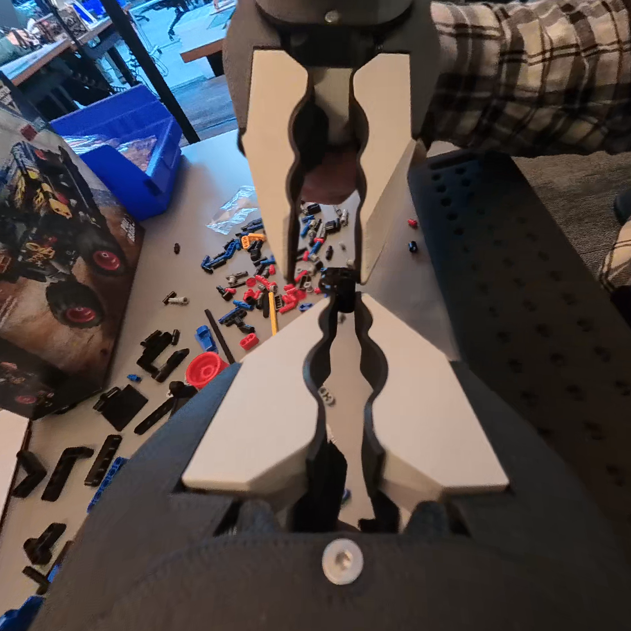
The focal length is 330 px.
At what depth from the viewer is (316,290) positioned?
1.013ft

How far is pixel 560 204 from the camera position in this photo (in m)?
1.171

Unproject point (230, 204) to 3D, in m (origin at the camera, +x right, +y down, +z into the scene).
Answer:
(-0.100, -0.135, 0.425)

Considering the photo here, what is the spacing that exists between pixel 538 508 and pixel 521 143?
301mm

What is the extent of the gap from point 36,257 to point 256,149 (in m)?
0.269

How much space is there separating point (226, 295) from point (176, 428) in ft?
0.898

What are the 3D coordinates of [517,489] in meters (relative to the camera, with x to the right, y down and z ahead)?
(0.039, 0.033, 0.057)

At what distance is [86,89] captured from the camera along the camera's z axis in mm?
2563

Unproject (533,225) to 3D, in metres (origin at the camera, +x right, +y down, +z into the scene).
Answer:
(0.174, -0.071, 0.249)

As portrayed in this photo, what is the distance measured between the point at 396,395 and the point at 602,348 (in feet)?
0.583

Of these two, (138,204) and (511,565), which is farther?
(138,204)

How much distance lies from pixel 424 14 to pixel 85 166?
1.372 ft

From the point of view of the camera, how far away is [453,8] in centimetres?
21.6

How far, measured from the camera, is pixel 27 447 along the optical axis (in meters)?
0.316

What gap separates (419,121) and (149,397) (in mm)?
293

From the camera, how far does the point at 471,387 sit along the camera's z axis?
81mm

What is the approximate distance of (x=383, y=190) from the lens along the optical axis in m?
0.136

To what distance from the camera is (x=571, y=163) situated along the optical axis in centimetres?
127.4

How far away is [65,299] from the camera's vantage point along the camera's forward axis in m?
0.321
